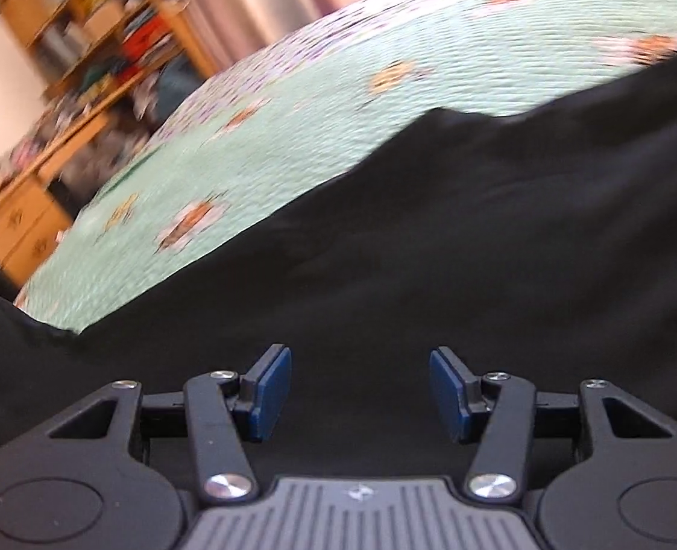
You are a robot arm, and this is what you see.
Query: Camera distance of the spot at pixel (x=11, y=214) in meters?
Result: 1.349 m
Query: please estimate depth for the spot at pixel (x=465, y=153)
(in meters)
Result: 0.301 m
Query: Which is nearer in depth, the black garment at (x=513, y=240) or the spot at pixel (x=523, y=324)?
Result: the spot at pixel (x=523, y=324)
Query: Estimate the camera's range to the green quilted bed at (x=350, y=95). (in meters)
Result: 0.587 m
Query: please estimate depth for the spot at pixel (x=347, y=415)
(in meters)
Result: 0.218 m
